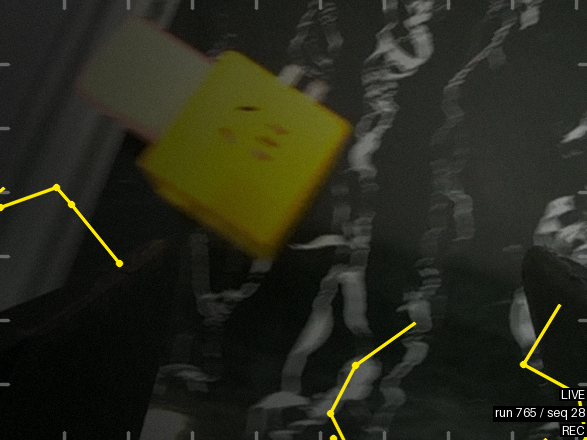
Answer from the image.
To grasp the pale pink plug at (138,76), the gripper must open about 4.2 cm.
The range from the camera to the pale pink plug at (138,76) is 24.5 cm.
